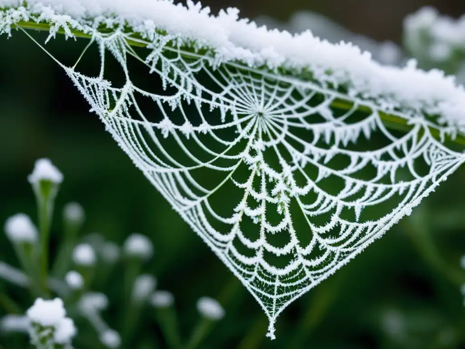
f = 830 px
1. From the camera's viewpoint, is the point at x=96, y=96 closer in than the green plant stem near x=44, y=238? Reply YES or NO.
YES.
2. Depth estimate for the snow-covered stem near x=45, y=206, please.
25.4cm or so.
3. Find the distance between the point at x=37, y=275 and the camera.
Depth: 27.0cm.
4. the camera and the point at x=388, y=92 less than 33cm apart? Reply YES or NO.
YES.
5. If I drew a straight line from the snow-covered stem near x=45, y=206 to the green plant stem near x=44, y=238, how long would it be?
1.0cm
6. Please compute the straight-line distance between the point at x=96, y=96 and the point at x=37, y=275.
~8.3cm
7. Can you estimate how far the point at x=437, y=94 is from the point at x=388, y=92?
Around 1.4cm, point to point.
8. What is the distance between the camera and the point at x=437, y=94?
About 23.2cm from the camera.
